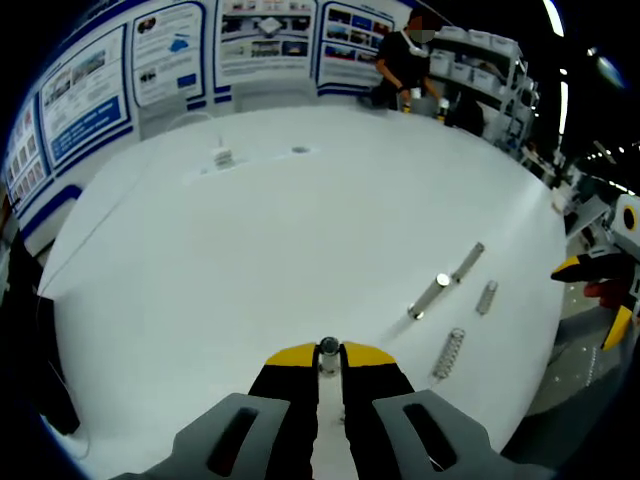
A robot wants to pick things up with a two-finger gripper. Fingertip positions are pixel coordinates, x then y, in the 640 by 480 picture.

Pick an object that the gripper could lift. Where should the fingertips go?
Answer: [[476, 284], [500, 302]]

